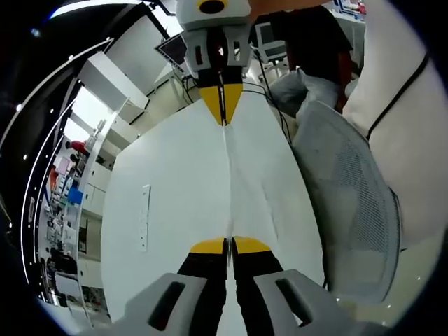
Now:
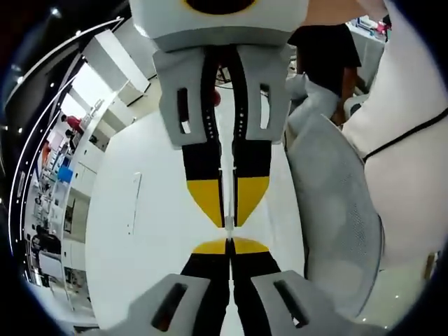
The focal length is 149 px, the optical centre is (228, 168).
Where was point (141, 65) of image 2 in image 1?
[138, 83]
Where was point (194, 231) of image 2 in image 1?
[207, 237]
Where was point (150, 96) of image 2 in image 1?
[150, 112]
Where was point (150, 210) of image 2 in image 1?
[161, 221]
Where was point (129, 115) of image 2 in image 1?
[132, 133]
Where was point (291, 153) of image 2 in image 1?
[296, 146]
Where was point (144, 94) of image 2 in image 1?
[145, 111]
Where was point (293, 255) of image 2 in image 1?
[310, 250]
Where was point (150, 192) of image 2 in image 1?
[160, 203]
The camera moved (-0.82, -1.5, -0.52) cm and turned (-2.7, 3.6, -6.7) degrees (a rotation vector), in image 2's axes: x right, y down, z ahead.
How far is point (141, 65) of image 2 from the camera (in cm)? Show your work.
Same point in image 1: (138, 83)
Lens distortion: too large to triangulate
Depth ≈ 321.8 cm
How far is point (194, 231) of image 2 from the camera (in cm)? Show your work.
Same point in image 1: (207, 237)
Lens distortion: too large to triangulate
Depth ≈ 38.6 cm
